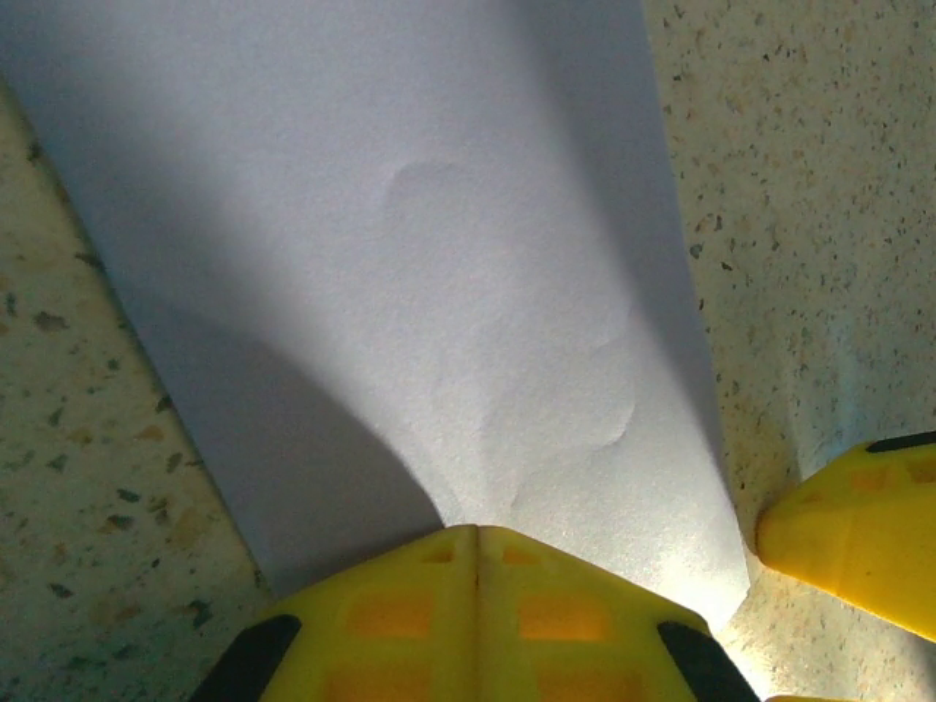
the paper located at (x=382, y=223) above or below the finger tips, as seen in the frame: Above.
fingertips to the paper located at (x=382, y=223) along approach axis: 12 mm.
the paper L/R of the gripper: Left.
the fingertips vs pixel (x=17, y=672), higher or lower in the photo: Higher.
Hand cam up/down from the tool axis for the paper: Up.
